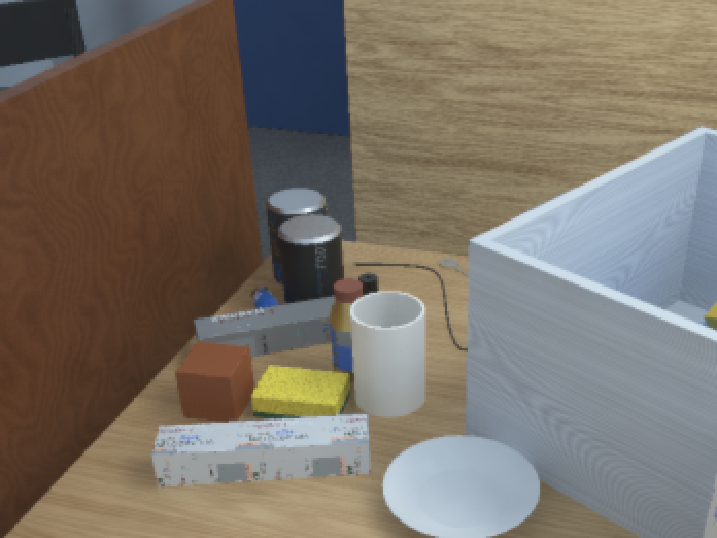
[request] please estimate depth for the point at (499, 174)
1) 509.8 centimetres 2) 278.1 centimetres 3) 151.7 centimetres
[reply] 3
[request] What's the camera's distance to the sponge at (299, 392)?
1) 229.0 centimetres 2) 62.4 centimetres 3) 148.5 centimetres 4) 96.3 centimetres
[reply] 4
[request] Work out which of the point at (588, 353) and the mug at (388, 353) is closer to the camera.
1) the mug at (388, 353) 2) the point at (588, 353)
[reply] 2
[request] At what distance from the camera does the point at (705, 91) appear?
1) 86.6 centimetres 2) 134.6 centimetres
[reply] 2
[request] Camera-to-point at (505, 481) range?
1) 129.1 centimetres 2) 85.5 centimetres
[reply] 2
[request] Let me know the depth of the point at (200, 433).
1) 89.1 centimetres 2) 42.0 centimetres
[reply] 1
[request] the depth at the point at (275, 203)?
1) 118.4 centimetres 2) 242.9 centimetres
[reply] 1
